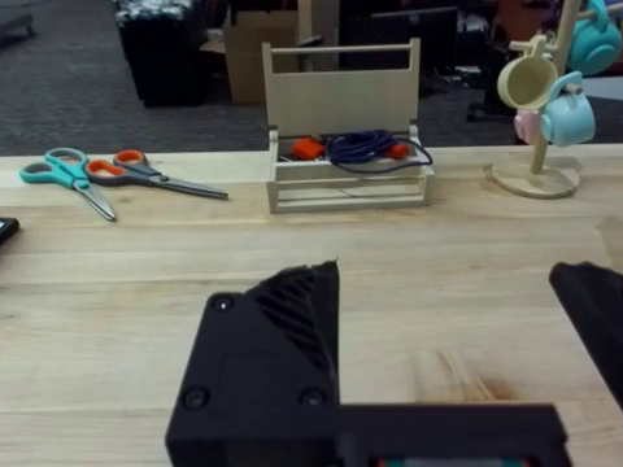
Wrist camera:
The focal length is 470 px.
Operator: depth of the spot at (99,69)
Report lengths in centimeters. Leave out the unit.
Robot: 381.6
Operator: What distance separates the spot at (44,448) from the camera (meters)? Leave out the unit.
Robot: 0.324
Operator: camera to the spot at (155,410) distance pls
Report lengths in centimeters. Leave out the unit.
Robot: 34.2
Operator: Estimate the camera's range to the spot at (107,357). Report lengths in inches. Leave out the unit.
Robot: 15.1
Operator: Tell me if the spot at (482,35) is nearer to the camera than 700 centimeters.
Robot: Yes.
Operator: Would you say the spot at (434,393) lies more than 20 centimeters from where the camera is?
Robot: Yes.
